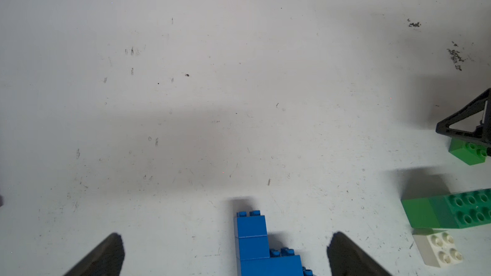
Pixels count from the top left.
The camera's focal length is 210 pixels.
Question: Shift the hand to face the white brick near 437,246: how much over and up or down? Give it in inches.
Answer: Right by 9.7 in, down by 5.6 in.

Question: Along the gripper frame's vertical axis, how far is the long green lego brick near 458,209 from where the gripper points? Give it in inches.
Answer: Down by 3.6 in.

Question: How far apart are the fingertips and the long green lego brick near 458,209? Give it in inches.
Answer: 11.3 in.

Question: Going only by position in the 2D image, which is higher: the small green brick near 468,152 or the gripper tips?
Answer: The small green brick near 468,152.

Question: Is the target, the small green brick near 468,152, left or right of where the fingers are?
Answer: Right.

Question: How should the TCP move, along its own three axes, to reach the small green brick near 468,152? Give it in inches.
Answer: Right by 13.7 in, down by 3.3 in, forward by 7.4 in.

